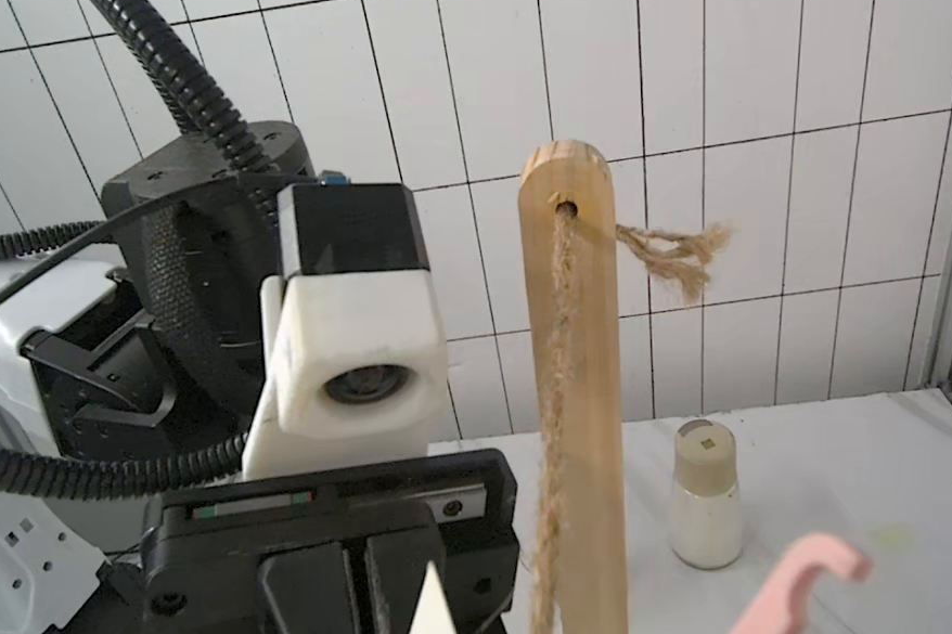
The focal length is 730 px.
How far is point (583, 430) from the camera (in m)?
0.236
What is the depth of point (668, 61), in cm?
62.6
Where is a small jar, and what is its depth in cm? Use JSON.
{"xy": [706, 520], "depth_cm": 59.5}
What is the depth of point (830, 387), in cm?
81.3
